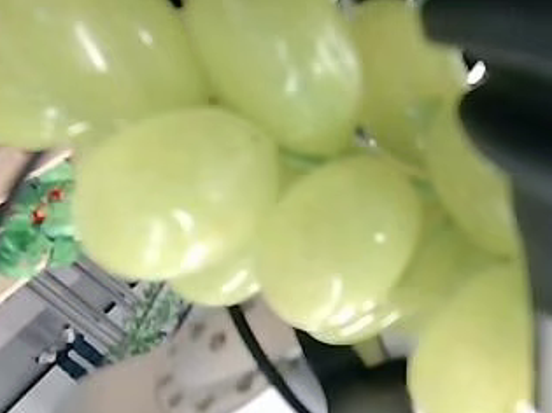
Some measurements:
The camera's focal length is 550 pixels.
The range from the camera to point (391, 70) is 11.3 cm.
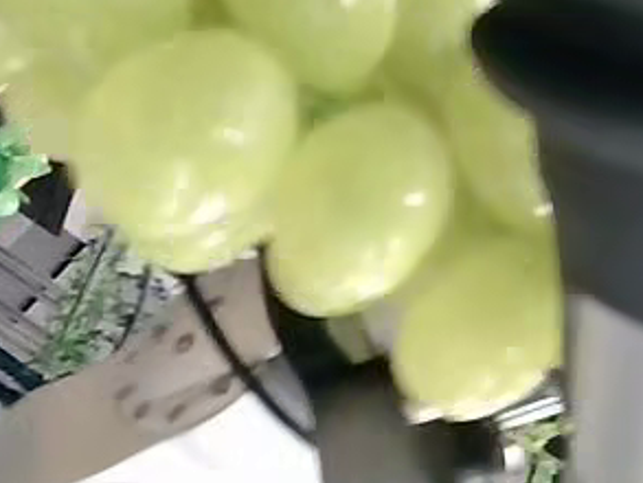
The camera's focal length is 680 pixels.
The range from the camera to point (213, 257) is 10.6 cm.
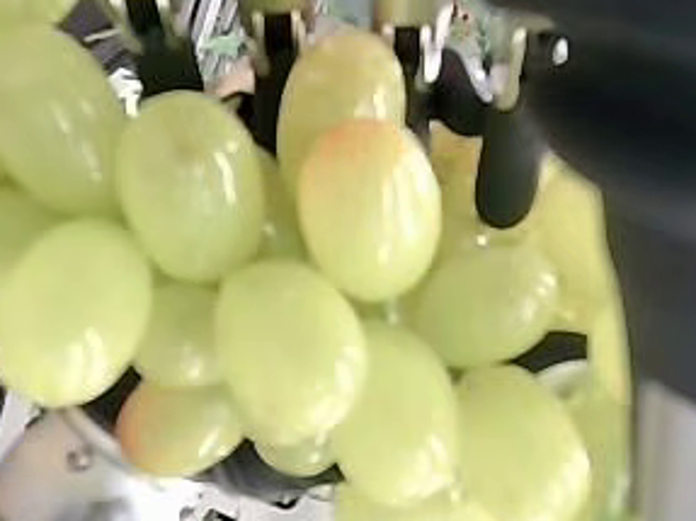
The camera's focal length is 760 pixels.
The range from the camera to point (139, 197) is 13.0 cm.
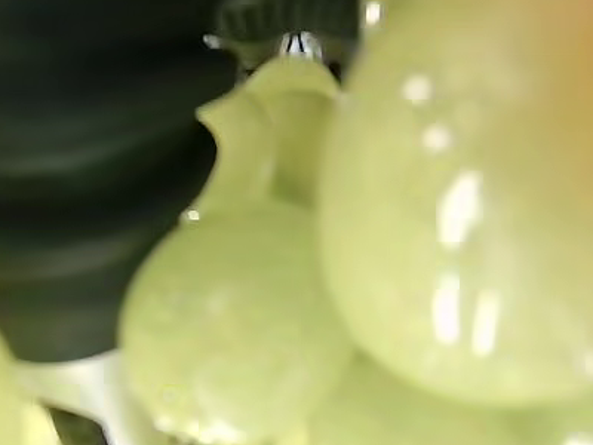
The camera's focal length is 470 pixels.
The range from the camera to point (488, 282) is 4.9 cm.
